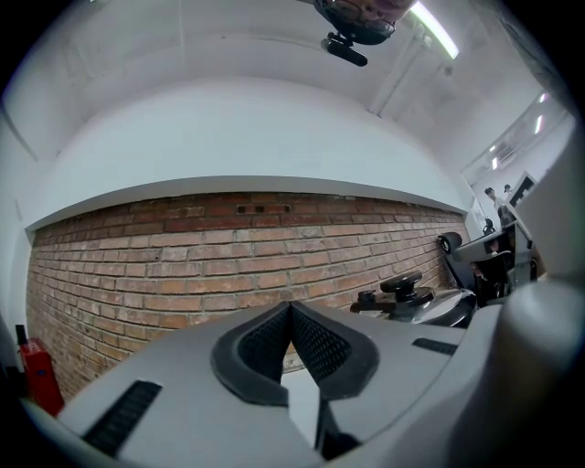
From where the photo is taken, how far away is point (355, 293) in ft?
1.647

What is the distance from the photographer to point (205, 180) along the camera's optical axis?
42.9 cm

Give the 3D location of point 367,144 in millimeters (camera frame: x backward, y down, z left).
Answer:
(-759, -592, -526)

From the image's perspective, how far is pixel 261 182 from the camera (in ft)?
1.627

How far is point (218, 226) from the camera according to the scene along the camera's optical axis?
1.653 feet

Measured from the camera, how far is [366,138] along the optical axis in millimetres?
802

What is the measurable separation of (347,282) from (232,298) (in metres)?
0.434

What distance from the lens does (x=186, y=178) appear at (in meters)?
0.395

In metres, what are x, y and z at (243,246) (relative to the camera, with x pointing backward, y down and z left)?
(-0.495, 0.047, 0.166)

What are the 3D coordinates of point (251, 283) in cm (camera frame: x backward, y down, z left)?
(-44.8, 17.1, 12.6)

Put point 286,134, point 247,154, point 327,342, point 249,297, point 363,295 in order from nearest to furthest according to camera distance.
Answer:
point 327,342
point 363,295
point 249,297
point 247,154
point 286,134

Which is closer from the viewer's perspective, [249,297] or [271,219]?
[249,297]

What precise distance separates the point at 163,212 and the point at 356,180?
0.854m

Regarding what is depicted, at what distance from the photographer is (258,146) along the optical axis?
508mm

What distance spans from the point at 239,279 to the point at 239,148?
0.498m

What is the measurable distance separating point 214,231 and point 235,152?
1.046 ft

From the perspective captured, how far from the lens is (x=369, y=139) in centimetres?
81.5

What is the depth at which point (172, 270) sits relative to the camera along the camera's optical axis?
15.84 inches

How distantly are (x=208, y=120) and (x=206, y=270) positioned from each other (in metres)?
0.722

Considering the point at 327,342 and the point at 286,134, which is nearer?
the point at 327,342

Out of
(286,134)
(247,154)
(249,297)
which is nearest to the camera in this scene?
(249,297)

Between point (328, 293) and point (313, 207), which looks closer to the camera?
point (328, 293)

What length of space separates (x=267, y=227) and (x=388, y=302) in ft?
1.496
